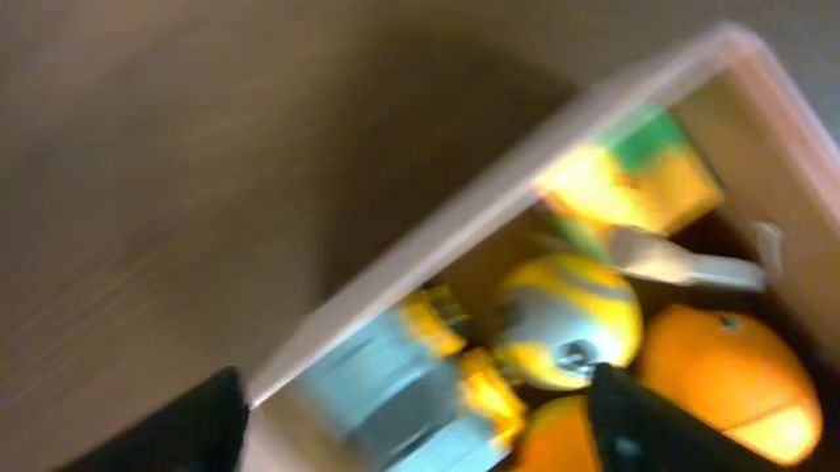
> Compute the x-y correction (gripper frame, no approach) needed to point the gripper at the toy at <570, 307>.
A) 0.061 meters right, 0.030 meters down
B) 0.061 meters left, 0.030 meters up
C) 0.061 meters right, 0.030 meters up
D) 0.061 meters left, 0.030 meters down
A) 0.061 meters right, 0.030 meters down
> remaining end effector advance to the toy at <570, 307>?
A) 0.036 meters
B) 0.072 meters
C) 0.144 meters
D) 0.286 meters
B) 0.072 meters
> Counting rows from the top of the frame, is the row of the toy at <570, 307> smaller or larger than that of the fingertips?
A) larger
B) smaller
B) smaller
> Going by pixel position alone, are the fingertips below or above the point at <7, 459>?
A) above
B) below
A) above
